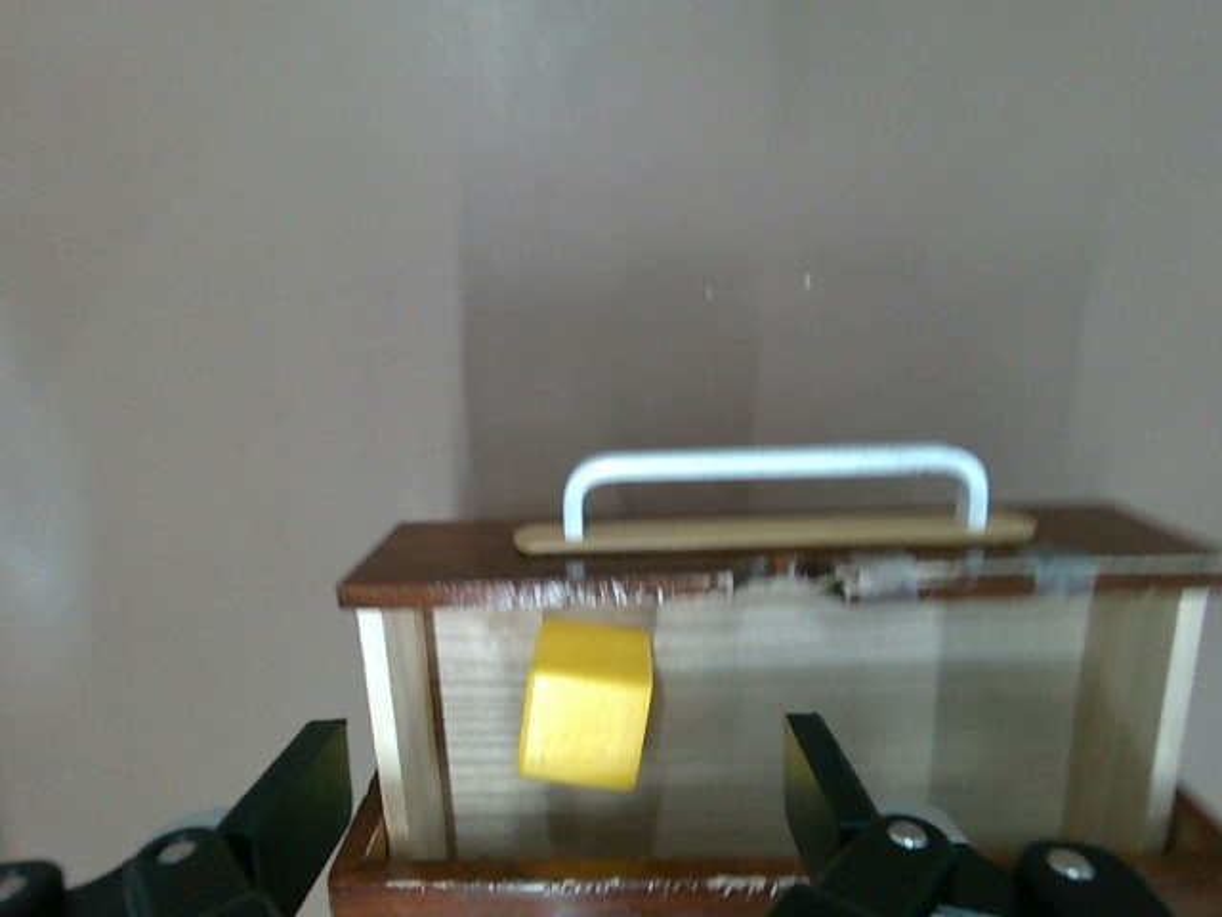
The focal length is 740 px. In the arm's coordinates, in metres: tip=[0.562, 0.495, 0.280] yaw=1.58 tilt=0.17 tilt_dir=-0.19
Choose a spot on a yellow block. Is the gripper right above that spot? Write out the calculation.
Yellow block: at (592, 669)
Going straight down, the gripper lands at: (608, 432)
Gap right in the picture: about -0.002 m
Gap up in the picture: about -0.057 m
Picture right, in the arm's axes = (cos(yaw), sin(yaw)) = (cos(1.58), sin(1.58)) = (-0.009, 1.000)
Picture up, in the arm's axes = (-sin(yaw), cos(yaw)) = (-1.000, -0.009)
Move = gap right * picture right + gap up * picture up = -0.002 * (-0.009, 1.000) + (-0.057) * (-1.000, -0.009) = (0.057, -0.001) m
Target = tip + move = (0.562, 0.495) + (0.057, -0.001) = (0.619, 0.494) m
Length of the move = sqrt(0.057^2 + (-0.001)^2) = 0.057 m
Lined up (within 0.02 m)? 0.057 >= 0.02, so no
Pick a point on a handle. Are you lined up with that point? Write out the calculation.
Handle: at (884, 459)
Going straight down, the gripper lands at: (608, 432)
Gap right in the picture: about 0.111 m
Gap up in the picture: about 0.024 m, ignoring height (the point only appears below the landing spot because of the viewpoint)
Picture right, in the arm's axes = (cos(yaw), sin(yaw)) = (cos(1.58), sin(1.58)) = (-0.009, 1.000)
Picture up, in the arm's axes = (-sin(yaw), cos(yaw)) = (-1.000, -0.009)
Move = gap right * picture right + gap up * picture up = 0.111 * (-0.009, 1.000) + 0.024 * (-1.000, -0.009) = (-0.025, 0.111) m
Target = tip + move = (0.562, 0.495) + (-0.025, 0.111) = (0.537, 0.606) m
Length of the move = sqrt((-0.025)^2 + 0.111^2) = 0.114 m
Lined up (within 0.02 m)? 0.114 >= 0.02, so no
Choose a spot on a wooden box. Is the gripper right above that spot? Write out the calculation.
Wooden box: at (1007, 696)
Going straight down, the gripper lands at: (608, 432)
Gap right in the picture: about 0.187 m
Gap up in the picture: about -0.098 m
Picture right, in the arm's axes = (cos(yaw), sin(yaw)) = (cos(1.58), sin(1.58)) = (-0.009, 1.000)
Picture up, in the arm's axes = (-sin(yaw), cos(yaw)) = (-1.000, -0.009)
Move = gap right * picture right + gap up * picture up = 0.187 * (-0.009, 1.000) + (-0.098) * (-1.000, -0.009) = (0.096, 0.188) m
Target = tip + move = (0.562, 0.495) + (0.096, 0.188) = (0.658, 0.683) m
Length of the move = sqrt(0.096^2 + 0.188^2) = 0.211 m
Lined up (within 0.02 m)? 0.211 >= 0.02, so no
